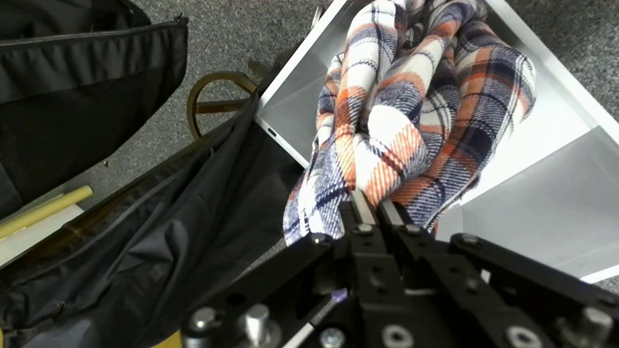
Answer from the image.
(1) In this picture, how far from the camera is point column 114, row 157 in inches? Reply in plain English.
Solution: Looks like 80.3 in.
(2) Check which of point column 64, row 301 and point column 79, row 239 is farther from the camera. Reply in plain English.
Solution: Point column 79, row 239.
(3) How far is point column 204, row 99 from where the picture was taken in inches? Reply in plain English.
Solution: Looks like 61.8 in.
(4) Verify: point column 534, row 149 has smaller depth from the camera than point column 160, row 128.
Solution: yes
(5) How far does point column 44, row 139 lie from the point of view of this shot in inches? Reply in plain English.
Solution: Its depth is about 12.4 in.
(6) In the actual world, point column 64, row 301 is how far from point column 79, row 239 in inches? Reply in plain English.
Solution: I get 3.8 in.
